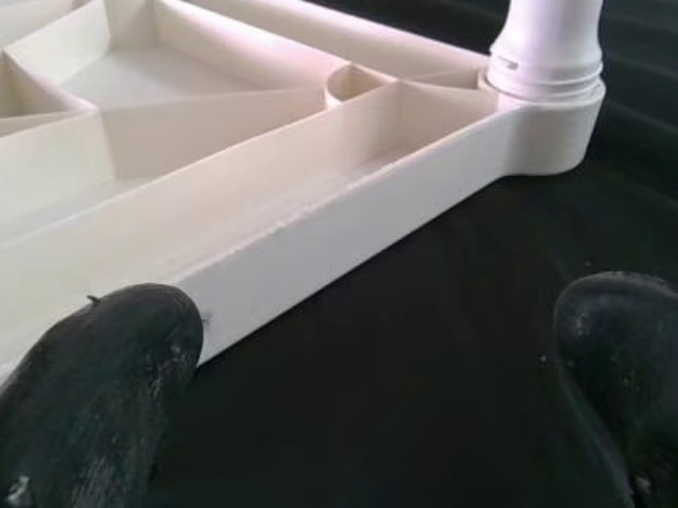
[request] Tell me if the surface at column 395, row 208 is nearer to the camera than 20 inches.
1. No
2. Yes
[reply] 2
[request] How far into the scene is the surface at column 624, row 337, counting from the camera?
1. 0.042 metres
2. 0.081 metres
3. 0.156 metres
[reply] 2
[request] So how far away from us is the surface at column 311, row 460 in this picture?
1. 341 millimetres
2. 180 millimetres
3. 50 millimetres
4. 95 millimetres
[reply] 2
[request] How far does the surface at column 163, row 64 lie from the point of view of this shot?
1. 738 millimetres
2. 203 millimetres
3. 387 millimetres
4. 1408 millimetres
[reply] 3
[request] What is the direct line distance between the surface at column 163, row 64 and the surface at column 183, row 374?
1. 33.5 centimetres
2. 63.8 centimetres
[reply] 1
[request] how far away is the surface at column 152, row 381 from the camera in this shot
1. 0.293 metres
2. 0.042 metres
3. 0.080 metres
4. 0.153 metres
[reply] 3
